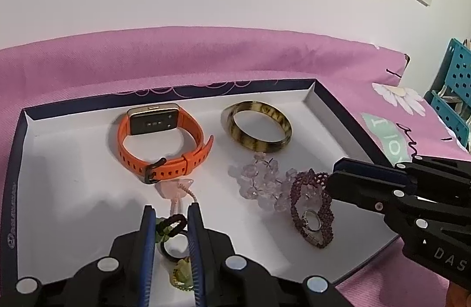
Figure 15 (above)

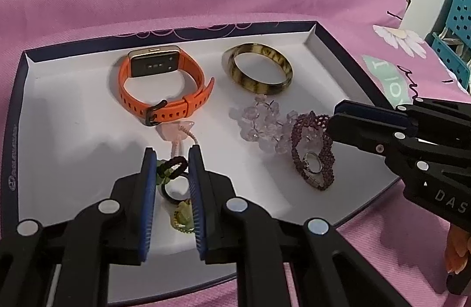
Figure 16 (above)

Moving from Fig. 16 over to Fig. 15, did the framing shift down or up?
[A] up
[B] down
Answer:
A
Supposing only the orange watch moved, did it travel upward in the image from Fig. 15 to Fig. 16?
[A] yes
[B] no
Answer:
A
